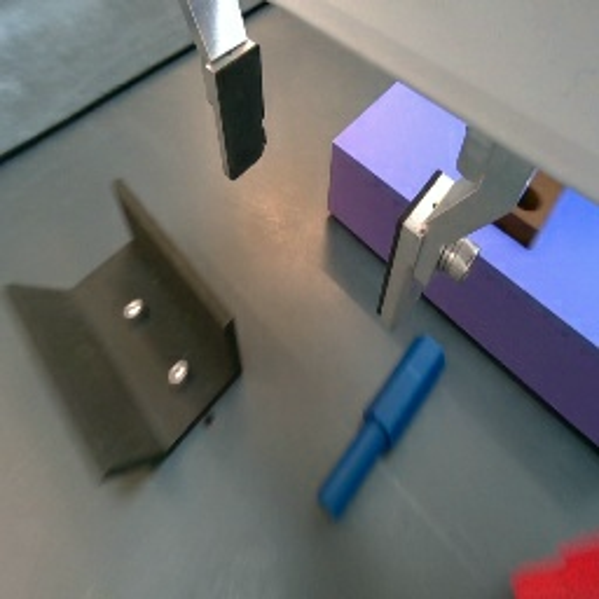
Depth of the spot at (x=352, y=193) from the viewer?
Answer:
0.264 m.
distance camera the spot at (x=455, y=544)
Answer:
0.193 m.
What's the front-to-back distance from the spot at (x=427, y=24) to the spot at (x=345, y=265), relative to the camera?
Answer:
0.211 m.
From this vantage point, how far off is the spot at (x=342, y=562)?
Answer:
0.189 m.
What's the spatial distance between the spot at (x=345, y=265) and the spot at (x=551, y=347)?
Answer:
0.134 m.
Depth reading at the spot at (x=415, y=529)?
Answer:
0.196 m.
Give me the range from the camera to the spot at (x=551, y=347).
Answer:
0.203 m.
